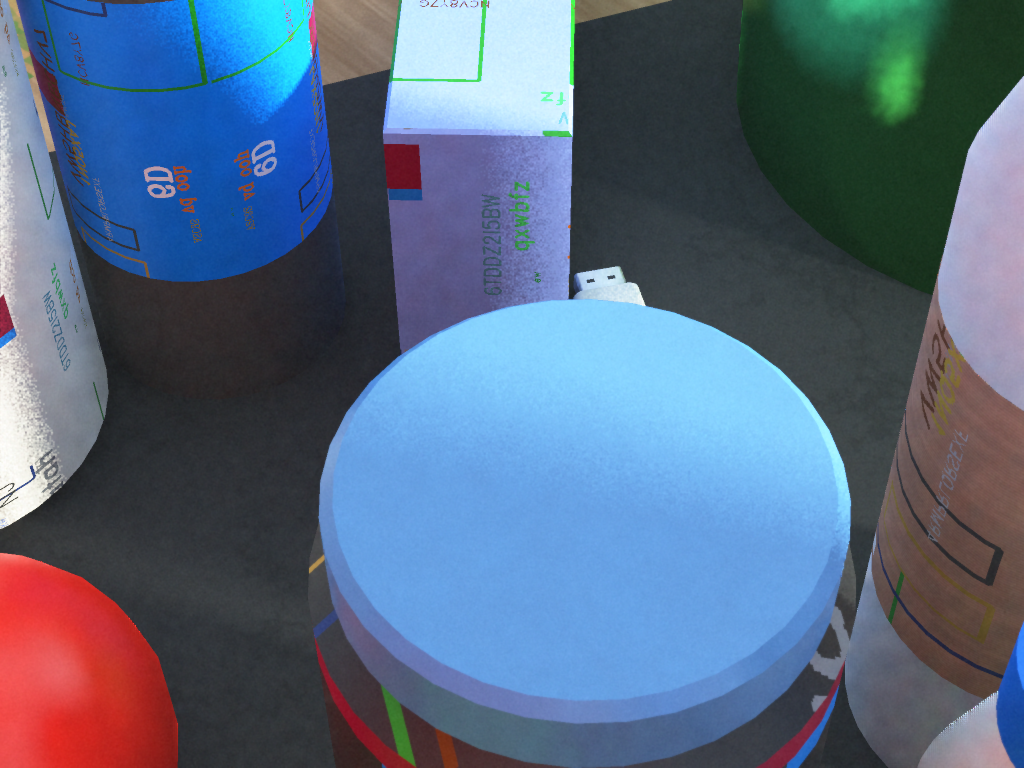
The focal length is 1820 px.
How far from the spot at pixel 120,11 is the jar near 581,551, in m? Just the number. 0.16
Estimate how far from the lens the jar near 581,551 is. [m] Just the number. 0.24
The spot at pixel 1018,513: more than 0.4 m from the lens or not? Yes or no? no
am i right that the spot at pixel 120,11 is further from camera than the spot at pixel 578,584
Yes or no? yes
Report the depth value at the spot at pixel 643,289. [m] Just the number. 0.45
How far would I have to move to get from the spot at pixel 43,546 to the spot at pixel 1018,513 in a straight line, in m? Just the number. 0.22
Distance of the spot at pixel 886,717 from the lens, in m? Just the number. 0.36
What's the depth of the spot at pixel 43,546 in this frame, in m? Just the number. 0.40
